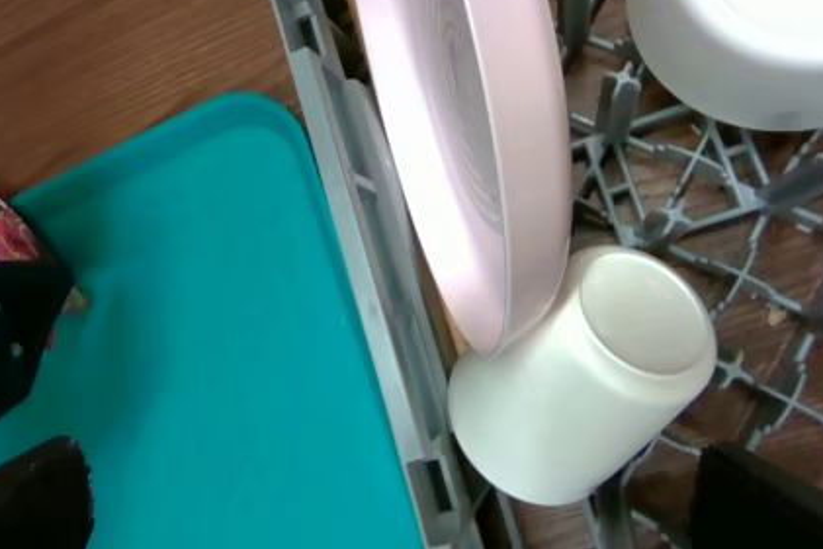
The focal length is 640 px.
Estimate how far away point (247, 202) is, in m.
0.362
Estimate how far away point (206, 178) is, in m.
0.371
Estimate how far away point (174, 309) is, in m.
0.368
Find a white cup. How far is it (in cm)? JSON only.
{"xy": [562, 401], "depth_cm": 19.6}
